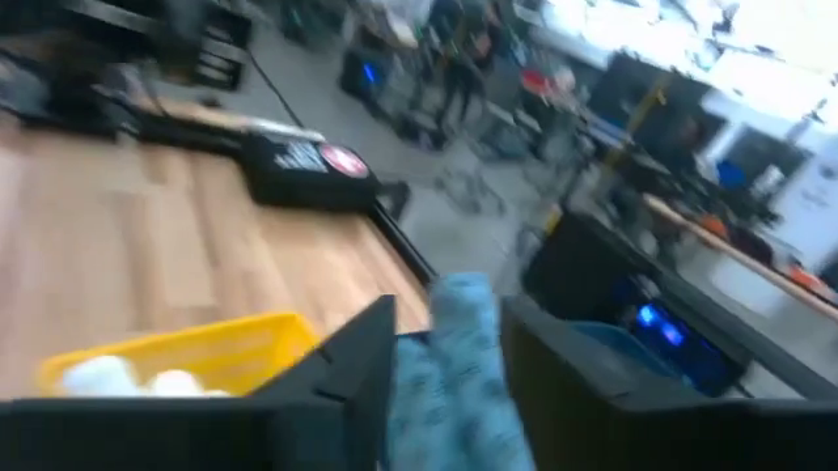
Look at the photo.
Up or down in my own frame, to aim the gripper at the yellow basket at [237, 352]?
down
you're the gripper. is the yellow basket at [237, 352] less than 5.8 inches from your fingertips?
no
